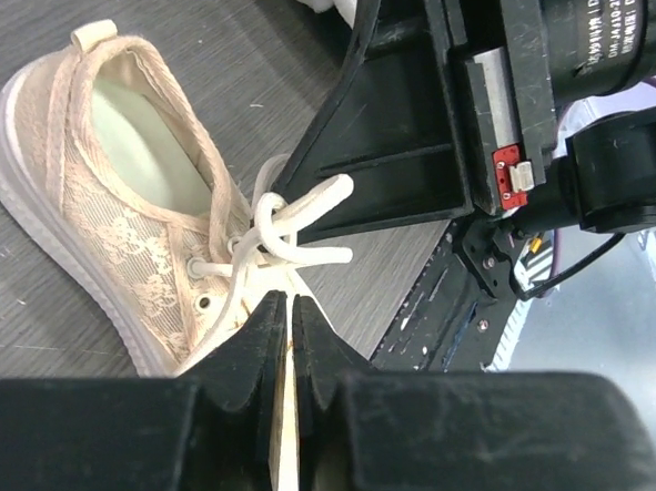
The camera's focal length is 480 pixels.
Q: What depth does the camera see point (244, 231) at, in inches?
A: 7.7 in
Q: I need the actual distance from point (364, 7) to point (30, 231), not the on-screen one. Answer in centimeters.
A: 16.4 cm
